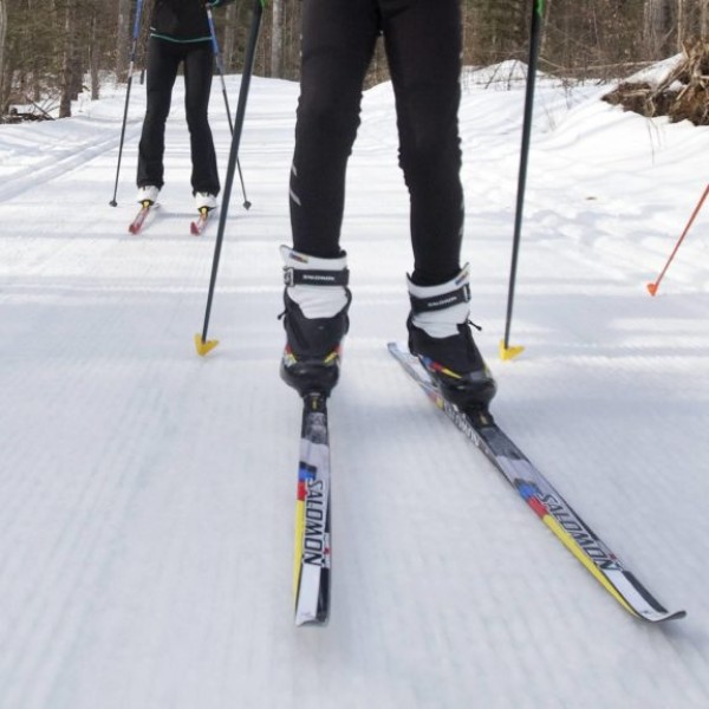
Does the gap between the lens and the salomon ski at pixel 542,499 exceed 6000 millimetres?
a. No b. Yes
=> a
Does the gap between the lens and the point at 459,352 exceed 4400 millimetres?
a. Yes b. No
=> b
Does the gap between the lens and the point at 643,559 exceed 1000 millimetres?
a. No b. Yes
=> b
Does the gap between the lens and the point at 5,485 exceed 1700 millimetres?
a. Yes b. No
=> a
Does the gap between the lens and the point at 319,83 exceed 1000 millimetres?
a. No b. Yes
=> b
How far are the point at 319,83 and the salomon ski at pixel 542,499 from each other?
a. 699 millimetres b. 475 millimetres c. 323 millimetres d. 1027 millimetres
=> d
